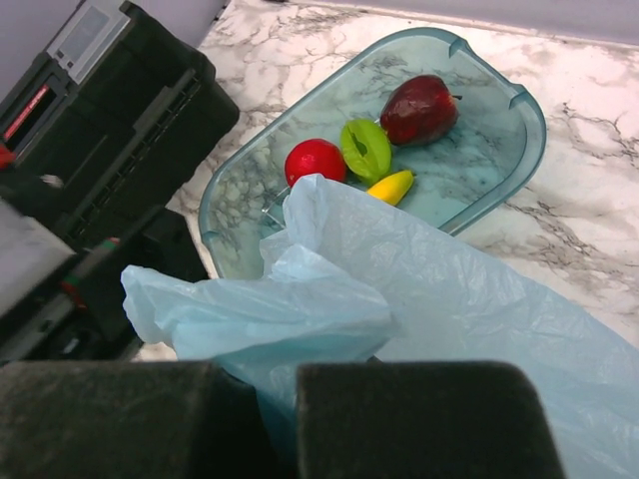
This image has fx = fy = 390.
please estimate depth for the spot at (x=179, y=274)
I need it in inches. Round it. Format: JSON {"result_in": 8}
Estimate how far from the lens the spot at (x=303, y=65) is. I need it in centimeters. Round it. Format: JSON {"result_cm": 62}
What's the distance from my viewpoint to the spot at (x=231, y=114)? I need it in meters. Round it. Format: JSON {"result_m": 0.62}
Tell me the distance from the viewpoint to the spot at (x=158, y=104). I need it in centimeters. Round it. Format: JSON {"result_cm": 52}
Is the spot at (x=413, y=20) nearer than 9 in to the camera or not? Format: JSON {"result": false}
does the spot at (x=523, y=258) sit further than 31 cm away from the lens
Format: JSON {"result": true}
